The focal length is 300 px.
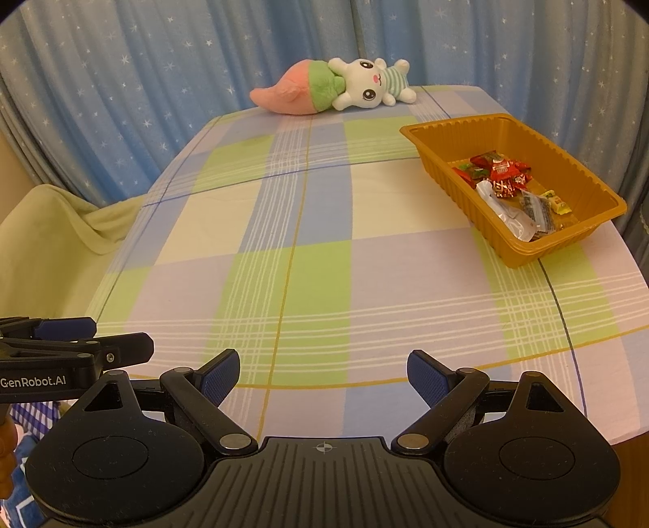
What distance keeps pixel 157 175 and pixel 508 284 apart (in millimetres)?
1220

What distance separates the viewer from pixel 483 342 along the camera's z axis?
24.3 cm

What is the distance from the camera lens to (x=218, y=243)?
40.2 centimetres

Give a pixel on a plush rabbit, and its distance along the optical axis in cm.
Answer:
[365, 83], 54.5 cm

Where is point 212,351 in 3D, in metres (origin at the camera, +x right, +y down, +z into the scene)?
(-0.114, 0.073, 0.296)

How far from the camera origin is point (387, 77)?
1.815 ft

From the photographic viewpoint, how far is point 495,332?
24.6cm

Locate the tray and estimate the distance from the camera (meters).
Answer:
(442, 133), 0.390 meters

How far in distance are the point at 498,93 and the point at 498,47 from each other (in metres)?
0.166

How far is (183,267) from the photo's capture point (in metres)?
0.389

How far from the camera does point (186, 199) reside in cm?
50.3

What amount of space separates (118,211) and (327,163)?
40.31 inches

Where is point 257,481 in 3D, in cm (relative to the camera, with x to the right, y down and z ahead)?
(-1.2, 3.6, 4.6)

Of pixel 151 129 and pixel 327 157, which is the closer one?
pixel 327 157

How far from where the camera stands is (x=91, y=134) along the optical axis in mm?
840

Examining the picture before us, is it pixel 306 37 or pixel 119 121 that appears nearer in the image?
pixel 306 37

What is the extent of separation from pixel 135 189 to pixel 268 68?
77.1 centimetres

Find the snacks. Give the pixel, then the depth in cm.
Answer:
[501, 175], 35.2 cm

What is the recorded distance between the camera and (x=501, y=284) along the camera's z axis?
274mm

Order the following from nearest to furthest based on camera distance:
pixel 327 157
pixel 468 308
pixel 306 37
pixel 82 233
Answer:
pixel 468 308 → pixel 327 157 → pixel 306 37 → pixel 82 233
